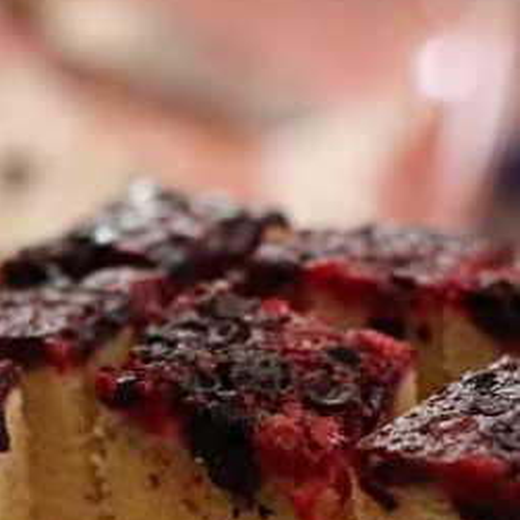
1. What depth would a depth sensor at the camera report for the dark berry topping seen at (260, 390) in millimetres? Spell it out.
four hundred seven millimetres
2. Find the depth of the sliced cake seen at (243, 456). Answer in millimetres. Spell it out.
four hundred three millimetres
